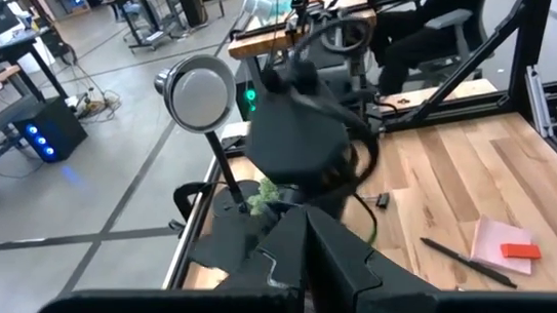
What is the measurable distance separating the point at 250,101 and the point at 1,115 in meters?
2.360

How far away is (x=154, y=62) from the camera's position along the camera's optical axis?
5.038 m

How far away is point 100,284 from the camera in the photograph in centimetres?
178.2

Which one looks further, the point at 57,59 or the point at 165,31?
the point at 165,31

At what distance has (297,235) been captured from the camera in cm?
8.1

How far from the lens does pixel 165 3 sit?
590.5cm

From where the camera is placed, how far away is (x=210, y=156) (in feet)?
8.432

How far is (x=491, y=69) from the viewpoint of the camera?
214.9 cm

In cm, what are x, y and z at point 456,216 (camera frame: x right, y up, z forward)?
(31.4, -10.5, 57.6)

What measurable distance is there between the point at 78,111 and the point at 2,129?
88.4 centimetres

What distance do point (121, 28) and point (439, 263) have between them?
23.228ft

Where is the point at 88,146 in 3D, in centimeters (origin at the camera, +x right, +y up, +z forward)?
(-187.0, 10.0, 327.0)

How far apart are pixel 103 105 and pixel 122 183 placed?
186.2 cm

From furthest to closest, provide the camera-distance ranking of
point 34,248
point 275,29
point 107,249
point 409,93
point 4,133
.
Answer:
point 4,133, point 34,248, point 107,249, point 275,29, point 409,93

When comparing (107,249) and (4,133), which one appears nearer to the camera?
(107,249)

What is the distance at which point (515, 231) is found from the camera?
52.1 centimetres

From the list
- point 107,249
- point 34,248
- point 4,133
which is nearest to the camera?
point 107,249

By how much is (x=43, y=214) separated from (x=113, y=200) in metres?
0.593

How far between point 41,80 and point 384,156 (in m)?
4.591

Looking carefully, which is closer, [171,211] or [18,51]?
[171,211]

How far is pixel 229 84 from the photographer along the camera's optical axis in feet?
1.830

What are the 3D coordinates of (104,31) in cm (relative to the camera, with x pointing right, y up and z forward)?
(-317.0, 227.2, 608.4)

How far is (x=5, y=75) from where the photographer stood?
116.40 inches
